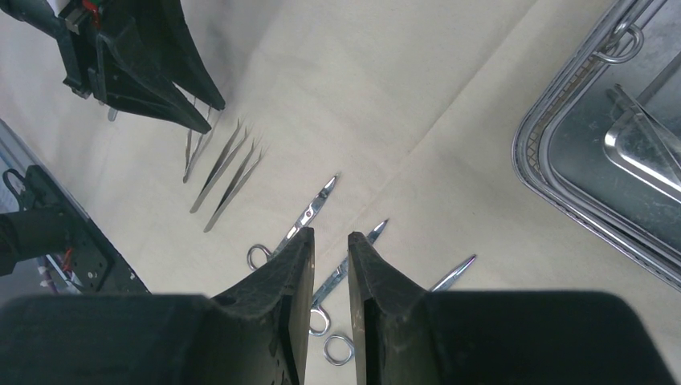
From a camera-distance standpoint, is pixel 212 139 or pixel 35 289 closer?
pixel 212 139

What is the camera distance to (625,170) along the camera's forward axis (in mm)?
206

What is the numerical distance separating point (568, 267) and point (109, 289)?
0.507m

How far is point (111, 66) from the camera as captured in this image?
229 mm

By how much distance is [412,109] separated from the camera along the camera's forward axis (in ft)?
0.843

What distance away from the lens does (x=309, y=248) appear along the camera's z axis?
12.6cm

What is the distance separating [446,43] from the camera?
0.241 meters

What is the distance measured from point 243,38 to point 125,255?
302 millimetres

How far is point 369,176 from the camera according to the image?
278 mm

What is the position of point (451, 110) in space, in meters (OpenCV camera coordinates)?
(0.082, -0.061, 0.246)

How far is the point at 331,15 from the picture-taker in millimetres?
274

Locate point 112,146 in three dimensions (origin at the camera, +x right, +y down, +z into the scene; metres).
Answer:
(-0.267, -0.060, 0.410)

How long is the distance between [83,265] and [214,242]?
0.773 feet

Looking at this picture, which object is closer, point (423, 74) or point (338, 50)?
point (423, 74)

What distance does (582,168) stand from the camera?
0.707 ft

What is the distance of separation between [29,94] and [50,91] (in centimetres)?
5.3

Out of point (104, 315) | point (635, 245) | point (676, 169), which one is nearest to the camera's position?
point (104, 315)

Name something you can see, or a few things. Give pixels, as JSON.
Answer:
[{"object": "steel ring handle", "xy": [620, 44]}]
